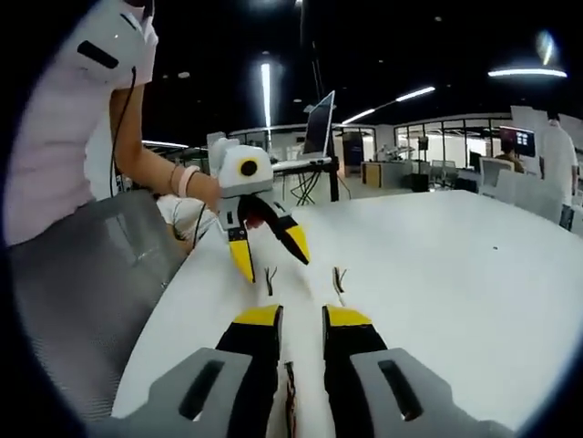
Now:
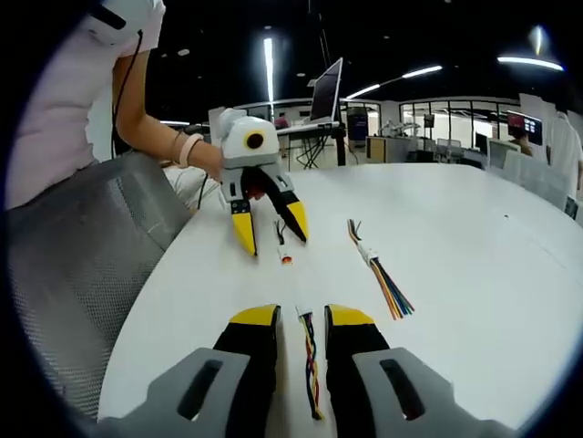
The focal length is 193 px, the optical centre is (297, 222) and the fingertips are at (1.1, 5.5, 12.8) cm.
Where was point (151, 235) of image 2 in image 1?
[151, 273]
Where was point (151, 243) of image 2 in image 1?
[152, 280]
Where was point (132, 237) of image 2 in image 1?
[133, 276]
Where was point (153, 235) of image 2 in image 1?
[153, 273]
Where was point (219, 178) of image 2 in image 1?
[216, 208]
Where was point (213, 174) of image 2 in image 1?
[210, 205]
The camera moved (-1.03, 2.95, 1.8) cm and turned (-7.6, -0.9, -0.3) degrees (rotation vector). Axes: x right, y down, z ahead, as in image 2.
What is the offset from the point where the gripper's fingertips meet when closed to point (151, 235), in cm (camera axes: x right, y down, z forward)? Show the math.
Match in image 1: (151, 273)
Lens distortion: too large to triangulate
Depth ≈ 23.6 cm
Right of the camera ≈ -22.6 cm
Down from the camera ≈ 2.0 cm
From the fingertips = (right, down, depth) - fingertips = (-22.6, 2.0, 23.6) - (1.1, 5.5, 12.8) = (-23.7, -3.5, 10.8) cm
Between the fingers? no
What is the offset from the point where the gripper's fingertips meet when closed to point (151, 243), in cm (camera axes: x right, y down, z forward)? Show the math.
Match in image 1: (152, 280)
Lens distortion: too large to triangulate
Depth ≈ 23.0 cm
Right of the camera ≈ -22.1 cm
Down from the camera ≈ 3.1 cm
From the fingertips = (right, down, depth) - fingertips = (-22.1, 3.1, 23.0) - (1.1, 5.5, 12.8) = (-23.2, -2.4, 10.2) cm
Between the fingers? no
